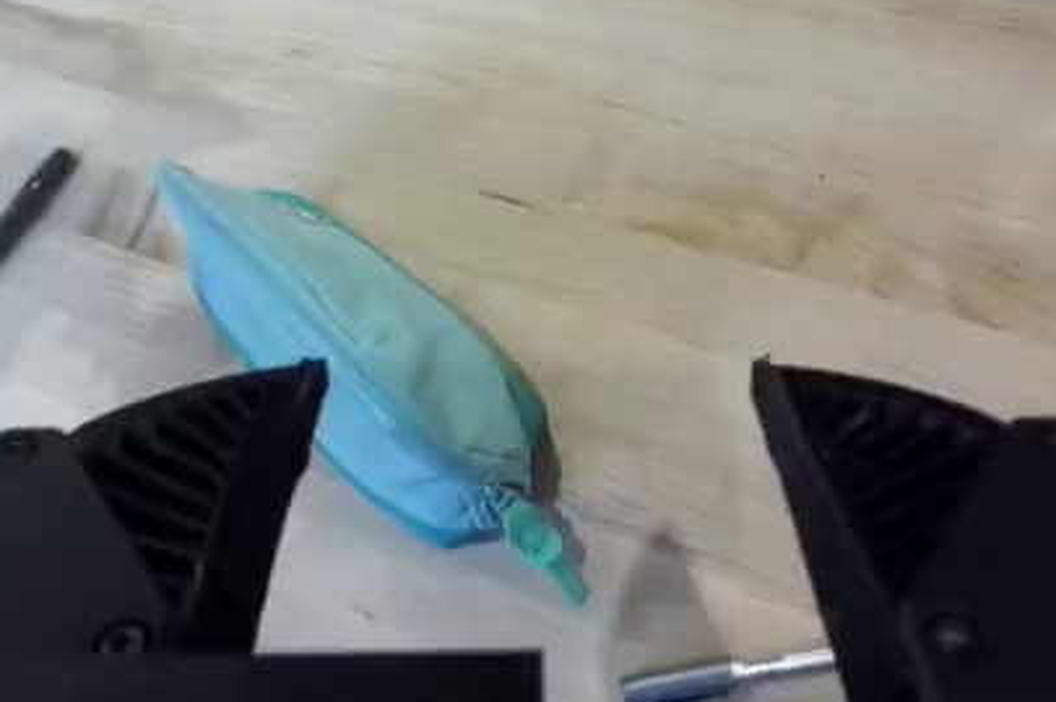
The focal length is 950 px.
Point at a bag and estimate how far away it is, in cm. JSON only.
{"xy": [430, 425], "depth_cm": 36.5}
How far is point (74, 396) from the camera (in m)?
0.522
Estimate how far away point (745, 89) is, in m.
0.472
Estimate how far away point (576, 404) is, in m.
0.439
